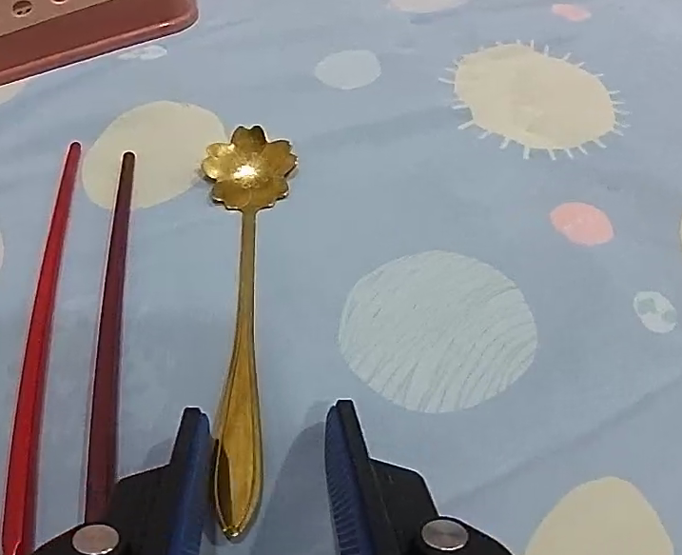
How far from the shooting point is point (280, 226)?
168mm

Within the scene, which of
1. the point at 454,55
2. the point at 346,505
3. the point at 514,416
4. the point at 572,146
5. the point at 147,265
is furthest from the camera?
the point at 454,55

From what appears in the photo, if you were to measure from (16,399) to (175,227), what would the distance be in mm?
68

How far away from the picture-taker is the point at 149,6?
238 mm

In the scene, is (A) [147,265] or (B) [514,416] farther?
(A) [147,265]

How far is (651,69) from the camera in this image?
0.217 metres

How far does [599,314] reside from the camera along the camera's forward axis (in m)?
0.145

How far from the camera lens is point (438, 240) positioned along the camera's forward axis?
0.162m

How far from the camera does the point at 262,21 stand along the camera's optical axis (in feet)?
0.807

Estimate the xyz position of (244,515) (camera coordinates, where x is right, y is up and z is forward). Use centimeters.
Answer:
(-1.9, -5.0, 11.6)

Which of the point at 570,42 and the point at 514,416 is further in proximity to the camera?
the point at 570,42

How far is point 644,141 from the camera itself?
18.7cm

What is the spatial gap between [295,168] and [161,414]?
0.087 meters

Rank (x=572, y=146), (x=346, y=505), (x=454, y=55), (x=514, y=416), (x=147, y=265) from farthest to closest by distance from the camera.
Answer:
(x=454, y=55) > (x=572, y=146) > (x=147, y=265) > (x=514, y=416) > (x=346, y=505)

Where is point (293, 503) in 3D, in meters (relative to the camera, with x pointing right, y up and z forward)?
(-0.009, -0.048, 0.119)

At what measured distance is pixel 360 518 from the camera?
85mm

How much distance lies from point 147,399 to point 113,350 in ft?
0.057

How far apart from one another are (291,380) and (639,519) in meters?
0.088

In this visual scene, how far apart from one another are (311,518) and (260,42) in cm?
19.2

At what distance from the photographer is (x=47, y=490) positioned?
120 millimetres

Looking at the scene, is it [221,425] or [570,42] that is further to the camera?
[570,42]

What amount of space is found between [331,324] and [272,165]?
0.185ft

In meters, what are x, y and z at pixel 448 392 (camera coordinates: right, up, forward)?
(0.025, -0.026, 0.134)
